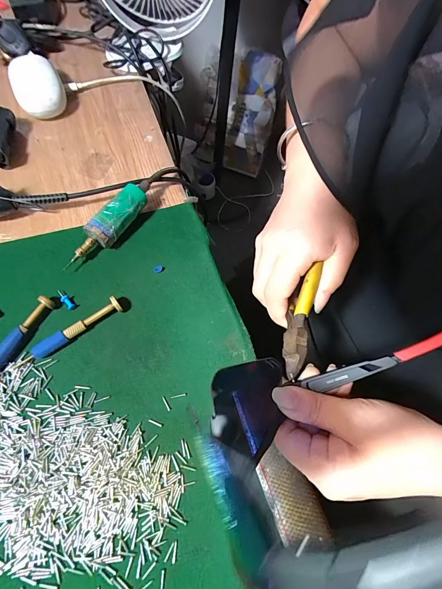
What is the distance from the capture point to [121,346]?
10.22 inches

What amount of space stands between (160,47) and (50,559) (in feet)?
1.927

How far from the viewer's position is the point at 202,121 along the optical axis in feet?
4.368

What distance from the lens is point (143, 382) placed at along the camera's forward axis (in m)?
0.248

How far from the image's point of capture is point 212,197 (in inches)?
51.85

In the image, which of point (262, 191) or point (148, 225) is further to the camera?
point (262, 191)

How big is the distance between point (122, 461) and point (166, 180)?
10.74 inches

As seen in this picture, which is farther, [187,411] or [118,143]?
[118,143]

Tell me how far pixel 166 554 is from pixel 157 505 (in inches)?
1.14

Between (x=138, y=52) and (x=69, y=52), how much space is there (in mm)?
103

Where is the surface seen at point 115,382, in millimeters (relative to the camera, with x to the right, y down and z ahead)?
(-87, 73, 246)

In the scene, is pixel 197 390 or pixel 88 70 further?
pixel 88 70

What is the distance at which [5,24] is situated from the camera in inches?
15.36

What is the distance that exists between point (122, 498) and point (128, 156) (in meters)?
0.341

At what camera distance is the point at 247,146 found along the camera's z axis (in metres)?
1.353

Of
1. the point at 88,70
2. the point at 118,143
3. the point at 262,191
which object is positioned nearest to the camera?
the point at 118,143

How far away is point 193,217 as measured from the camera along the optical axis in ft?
1.045

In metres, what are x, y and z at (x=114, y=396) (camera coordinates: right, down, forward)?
(-0.086, 0.083, 0.242)

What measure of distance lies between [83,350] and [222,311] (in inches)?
4.93

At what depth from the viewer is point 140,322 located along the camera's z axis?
27.0 cm

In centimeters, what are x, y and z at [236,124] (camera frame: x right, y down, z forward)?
(6.5, -72.8, 131.4)

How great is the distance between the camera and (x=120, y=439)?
0.745 feet

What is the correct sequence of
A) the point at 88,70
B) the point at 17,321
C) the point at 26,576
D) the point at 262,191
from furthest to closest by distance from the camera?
the point at 262,191, the point at 88,70, the point at 17,321, the point at 26,576
